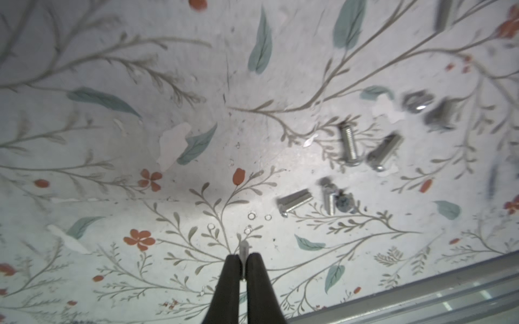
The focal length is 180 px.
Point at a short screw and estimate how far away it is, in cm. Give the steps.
Pixel: (285, 208)
Opposite edges: (280, 212), (313, 198)
Size in pixels = sqrt((313 - 280)^2 + (212 - 198)^2) = 36 px
Real size ≈ 2.3 cm
Depth = focal length * real size / size in pixels = 180 * 2.3 / 36 = 11.5 cm
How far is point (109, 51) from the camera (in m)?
0.085
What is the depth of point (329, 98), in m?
0.099
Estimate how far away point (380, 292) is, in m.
0.175
